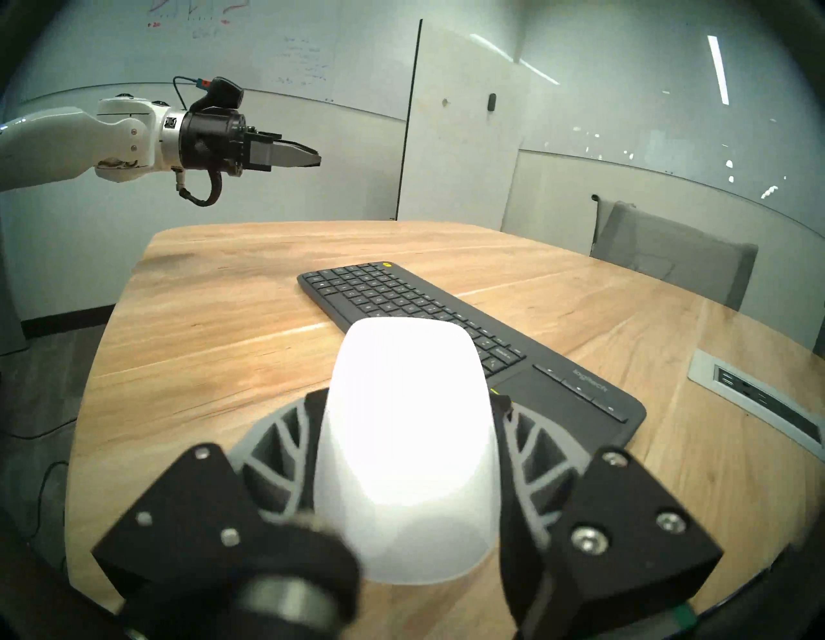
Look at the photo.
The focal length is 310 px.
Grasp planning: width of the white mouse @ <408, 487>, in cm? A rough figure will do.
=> 5 centimetres
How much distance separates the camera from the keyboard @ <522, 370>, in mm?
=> 239 millimetres
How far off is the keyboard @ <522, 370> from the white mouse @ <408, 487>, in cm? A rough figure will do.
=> 18 centimetres
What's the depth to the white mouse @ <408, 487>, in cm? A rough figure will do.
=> 8 centimetres
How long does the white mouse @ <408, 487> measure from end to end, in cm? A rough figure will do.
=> 9 centimetres
